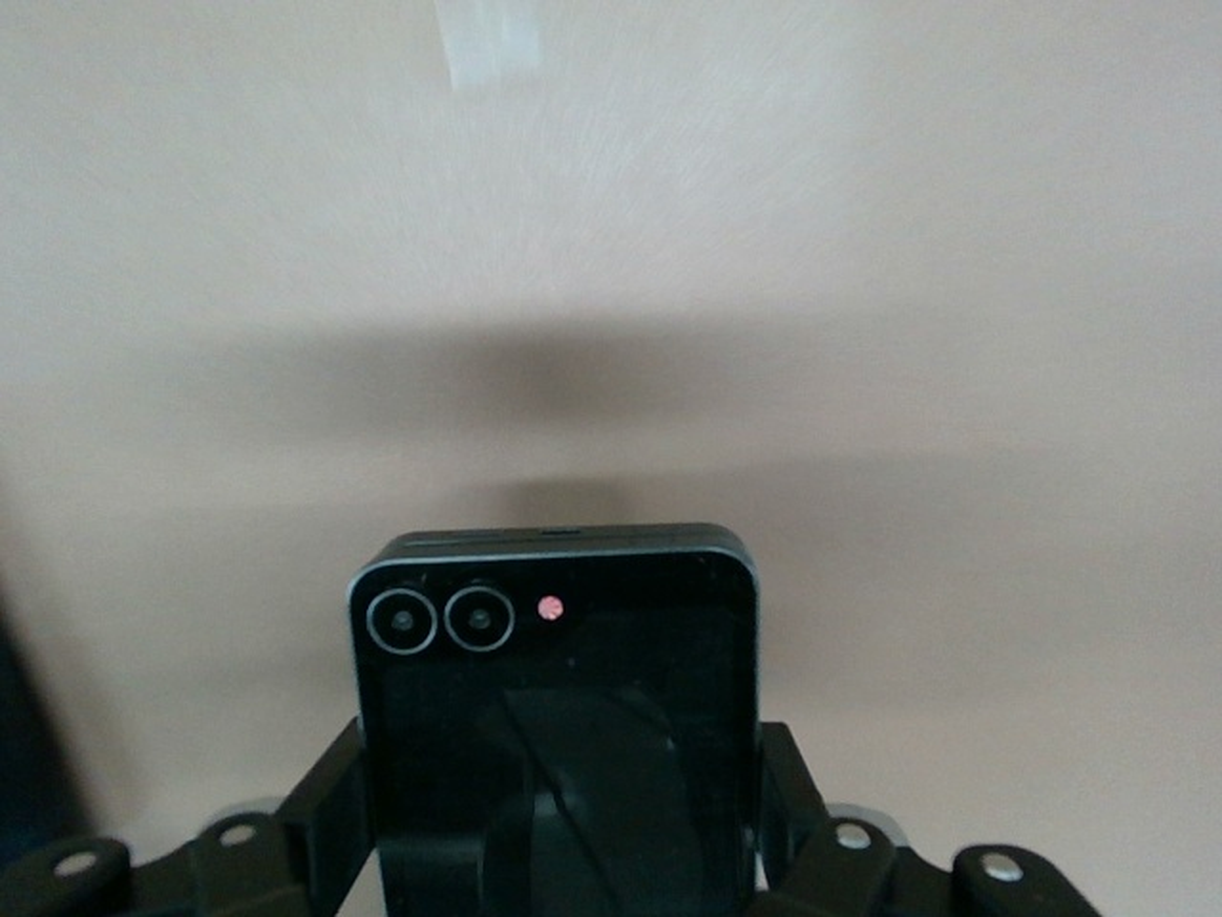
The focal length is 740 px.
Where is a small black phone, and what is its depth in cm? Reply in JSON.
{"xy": [558, 679], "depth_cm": 13.0}
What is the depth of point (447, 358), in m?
0.20
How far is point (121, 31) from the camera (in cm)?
17.3
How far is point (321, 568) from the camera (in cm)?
21.5
